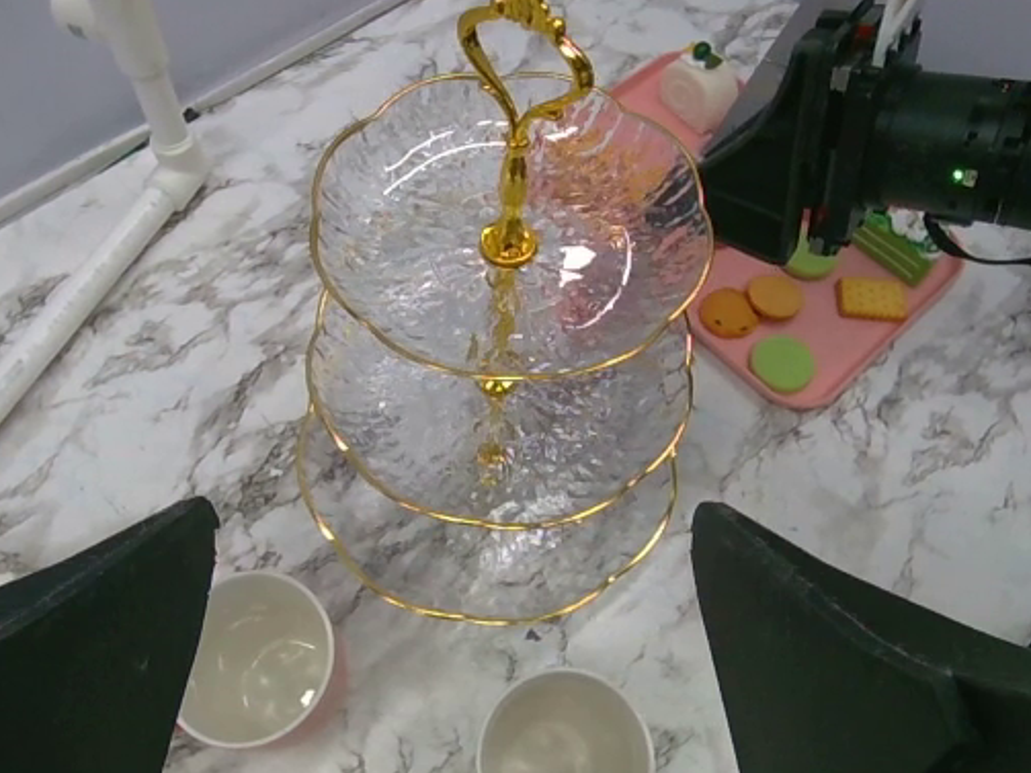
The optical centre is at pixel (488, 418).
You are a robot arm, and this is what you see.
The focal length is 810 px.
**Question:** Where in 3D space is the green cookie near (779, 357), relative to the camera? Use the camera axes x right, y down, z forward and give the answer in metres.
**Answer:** [0.207, -0.043, 0.568]

